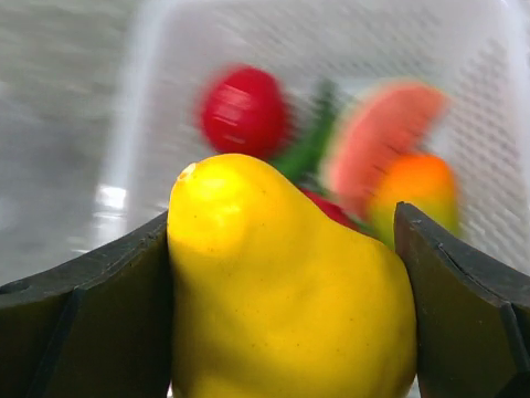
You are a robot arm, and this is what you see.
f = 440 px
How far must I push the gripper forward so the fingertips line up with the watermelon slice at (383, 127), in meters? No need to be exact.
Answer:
Still 0.15 meters.
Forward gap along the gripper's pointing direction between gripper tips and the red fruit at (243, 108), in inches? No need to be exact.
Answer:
I'd say 6 inches.
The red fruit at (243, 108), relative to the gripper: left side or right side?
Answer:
Left, no doubt.
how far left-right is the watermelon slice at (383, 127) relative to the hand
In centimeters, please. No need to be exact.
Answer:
About 6 centimeters right.
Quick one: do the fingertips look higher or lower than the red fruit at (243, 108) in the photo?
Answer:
In the photo, the fingertips appear lower than the red fruit at (243, 108).
